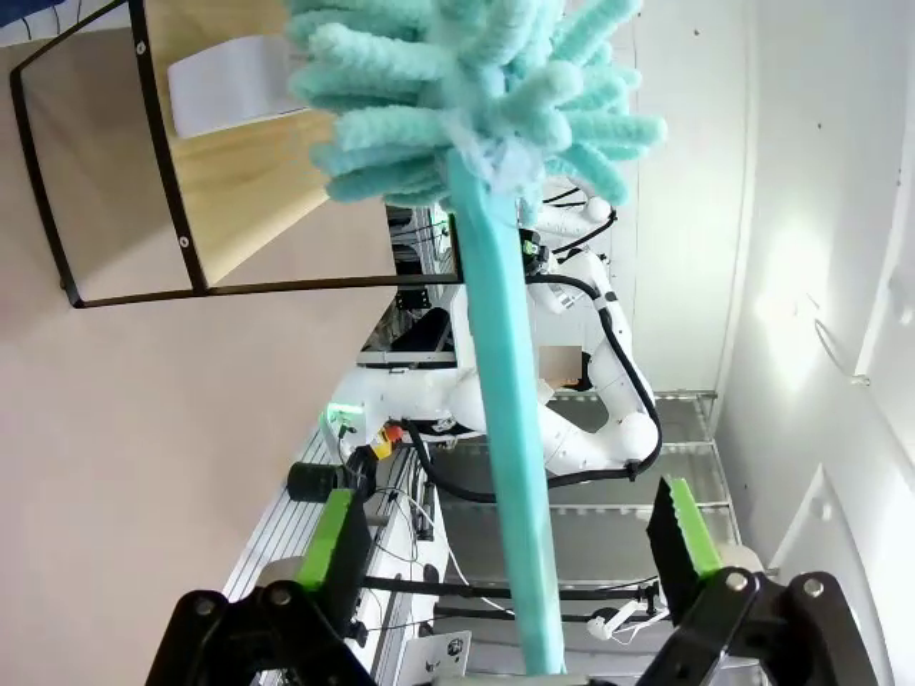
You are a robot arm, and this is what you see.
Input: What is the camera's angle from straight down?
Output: ~79°.
